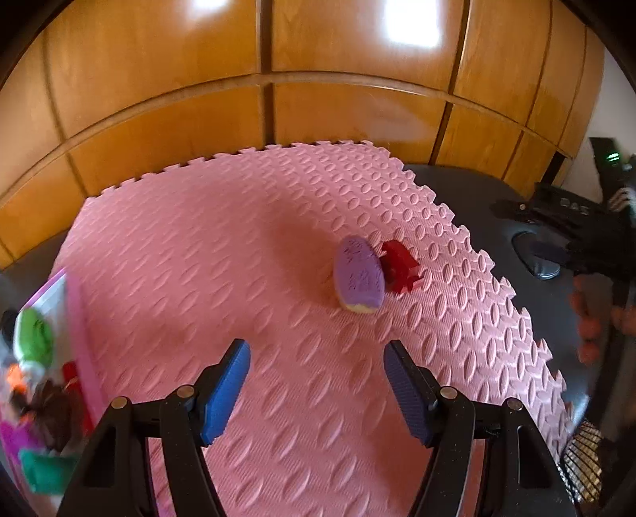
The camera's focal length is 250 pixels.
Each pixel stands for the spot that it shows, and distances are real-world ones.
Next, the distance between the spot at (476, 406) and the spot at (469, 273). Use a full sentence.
Taking depth into account, the spot at (476, 406) and the spot at (469, 273) are 20.8cm apart.
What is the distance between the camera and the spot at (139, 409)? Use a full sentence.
From the viewpoint of this photo, the spot at (139, 409) is 6.2cm away.
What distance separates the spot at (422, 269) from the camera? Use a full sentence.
In this image, the depth of the spot at (422, 269) is roughly 23.3cm.
